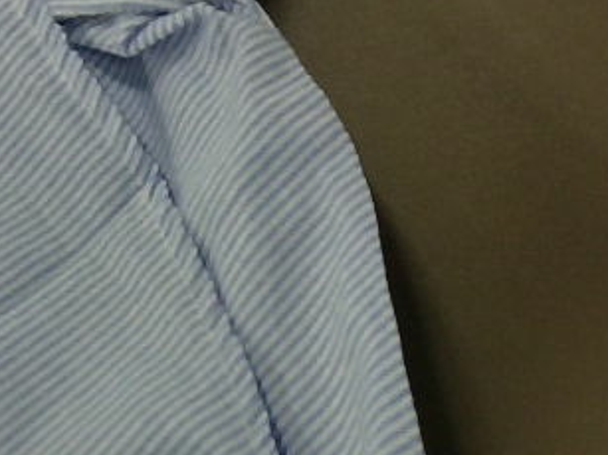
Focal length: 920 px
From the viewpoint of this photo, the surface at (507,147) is 20.7 cm away.
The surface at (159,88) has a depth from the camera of 20.9 cm.
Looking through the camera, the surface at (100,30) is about 20.9 cm away.
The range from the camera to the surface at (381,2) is 21.3 cm.
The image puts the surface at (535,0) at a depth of 20.7 cm.
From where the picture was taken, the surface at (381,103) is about 21.2 cm away.
